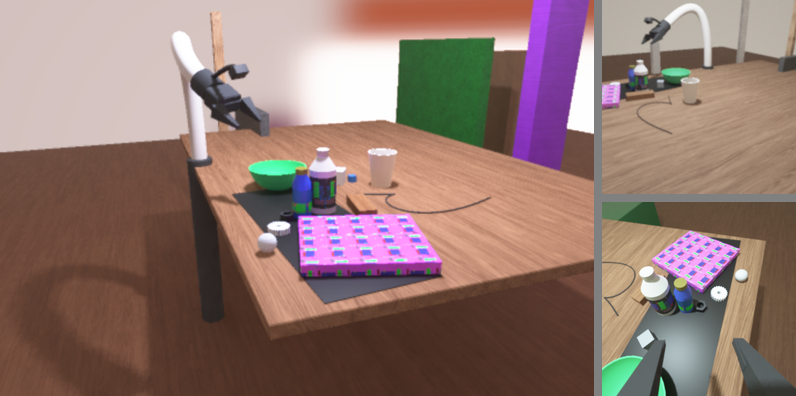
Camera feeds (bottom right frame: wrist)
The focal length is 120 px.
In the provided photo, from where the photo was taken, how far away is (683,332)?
32.7cm

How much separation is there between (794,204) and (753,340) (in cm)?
243.8

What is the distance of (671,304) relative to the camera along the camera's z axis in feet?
1.071

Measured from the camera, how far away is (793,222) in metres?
1.748

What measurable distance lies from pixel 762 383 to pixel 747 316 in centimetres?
29.9

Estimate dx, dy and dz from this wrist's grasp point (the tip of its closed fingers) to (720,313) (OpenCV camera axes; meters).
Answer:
(0.065, 0.004, 0.248)

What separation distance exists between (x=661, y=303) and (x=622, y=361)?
0.500ft

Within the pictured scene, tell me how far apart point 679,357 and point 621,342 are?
0.575 feet

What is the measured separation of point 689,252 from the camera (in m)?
0.473

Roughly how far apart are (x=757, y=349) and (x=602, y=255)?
1122 millimetres

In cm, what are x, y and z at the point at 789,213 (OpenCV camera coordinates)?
(136.4, -130.6, 189.2)

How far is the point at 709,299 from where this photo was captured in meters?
0.382

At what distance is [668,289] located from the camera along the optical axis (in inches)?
11.11

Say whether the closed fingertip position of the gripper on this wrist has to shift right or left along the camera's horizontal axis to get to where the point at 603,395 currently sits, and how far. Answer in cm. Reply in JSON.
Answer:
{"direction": "left", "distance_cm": 20.5}

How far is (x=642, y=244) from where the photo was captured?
557 mm

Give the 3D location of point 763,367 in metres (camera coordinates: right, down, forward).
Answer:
(0.042, 0.046, 0.082)

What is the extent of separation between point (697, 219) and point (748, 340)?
2.150 meters

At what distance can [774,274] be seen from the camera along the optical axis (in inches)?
49.65

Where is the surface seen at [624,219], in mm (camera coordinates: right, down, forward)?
(-731, -782, 1092)

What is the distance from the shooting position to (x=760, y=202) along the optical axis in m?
2.139
